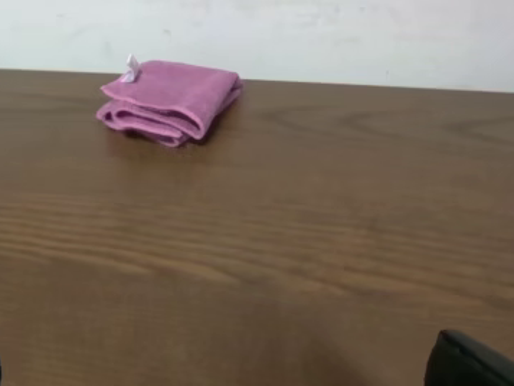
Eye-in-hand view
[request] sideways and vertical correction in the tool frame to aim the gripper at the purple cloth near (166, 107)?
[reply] left by 1.7 inches, down by 2.3 inches
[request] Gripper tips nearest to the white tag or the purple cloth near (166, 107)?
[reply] the purple cloth
